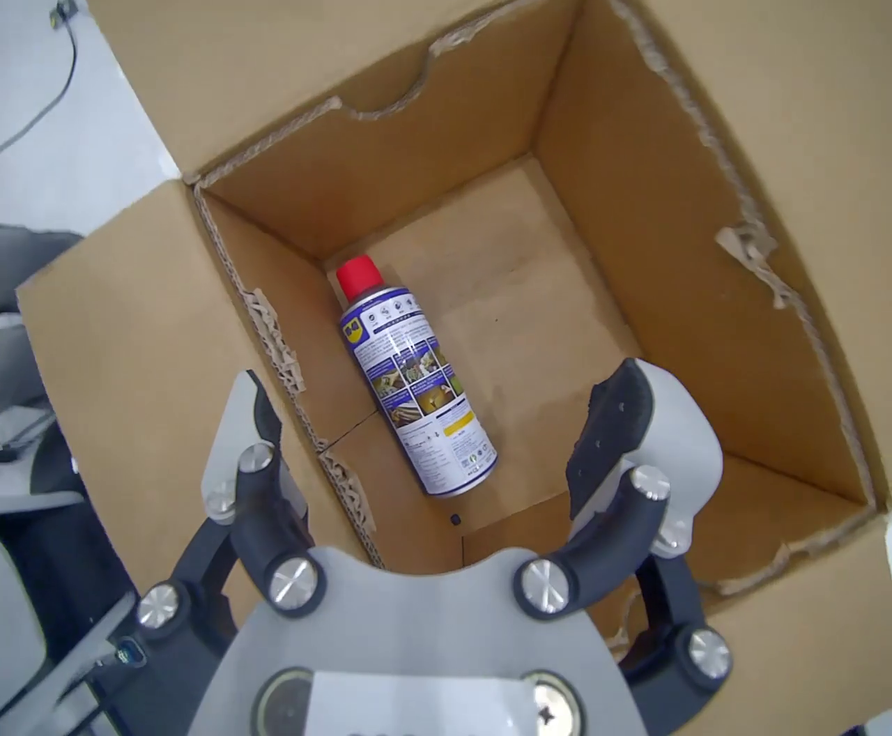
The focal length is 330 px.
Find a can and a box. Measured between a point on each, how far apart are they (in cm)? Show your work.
Can: pixel (411, 377), depth ≈ 23.6 cm
Box: pixel (662, 209), depth ≈ 18.3 cm
Offset across the image ≈ 17.9 cm
Depth offset = 23.6 - 18.3 = 5.3 cm
Distance = √(offset across the image² + depth offset²) = √(17.9² + 5.3²) = 18.7 cm
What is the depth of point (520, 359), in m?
0.293
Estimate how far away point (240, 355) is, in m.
0.151
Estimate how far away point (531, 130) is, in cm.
25.6
